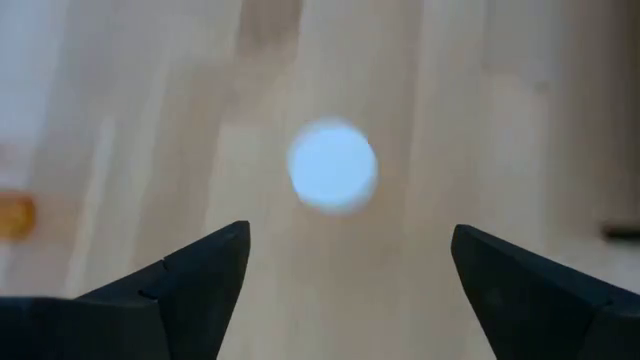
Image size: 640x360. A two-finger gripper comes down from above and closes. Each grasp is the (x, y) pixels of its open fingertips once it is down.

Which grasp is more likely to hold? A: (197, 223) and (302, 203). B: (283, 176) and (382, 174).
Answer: B

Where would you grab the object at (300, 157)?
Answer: [[279, 183], [386, 168]]

